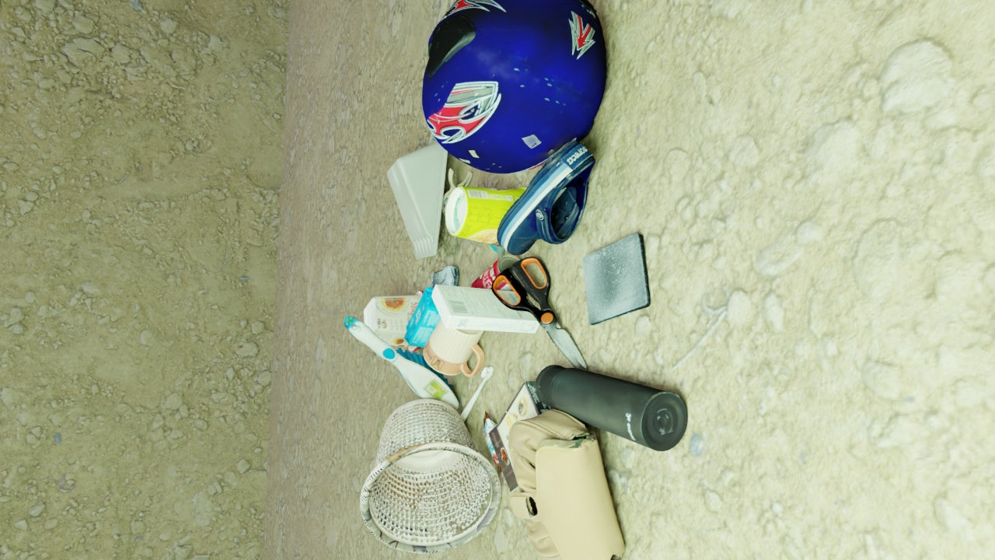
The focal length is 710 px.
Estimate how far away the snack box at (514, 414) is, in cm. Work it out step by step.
Opposite edges: (534, 381), (499, 472)
Actual size parallel to the image plane ≈ 14.5 cm
Size in pixels = √((534 − 499)² + (472 − 381)²) = 97 px
Depth = focal length × actual size ÷ size in pixels = 710 × 14.5 ÷ 97 = 106.1 cm
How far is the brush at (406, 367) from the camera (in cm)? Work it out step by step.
Opposite edges: (343, 323), (458, 409)
Actual size parallel to the image plane ≈ 25.5 cm
Size in pixels = √((458 − 343)² + (409 − 323)²) = 144 px
Depth = focal length × actual size ÷ size in pixels = 710 × 25.5 ÷ 144 = 125.7 cm
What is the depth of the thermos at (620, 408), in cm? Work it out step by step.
Opposite edges: (535, 387), (686, 426)
Actual size parallel to the image plane ≈ 19.9 cm
Size in pixels = √((686 − 535)² + (426 − 387)²) = 156 px
Depth = focal length × actual size ÷ size in pixels = 710 × 19.9 ÷ 156 = 90.6 cm
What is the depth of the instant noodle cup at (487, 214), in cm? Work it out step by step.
Opposite edges: (446, 196), (520, 196)
Actual size parallel to the image plane ≈ 12.1 cm
Size in pixels = 520 − 446 = 74 px
Depth = focal length × actual size ÷ size in pixels = 710 × 12.1 ÷ 74 = 116.1 cm
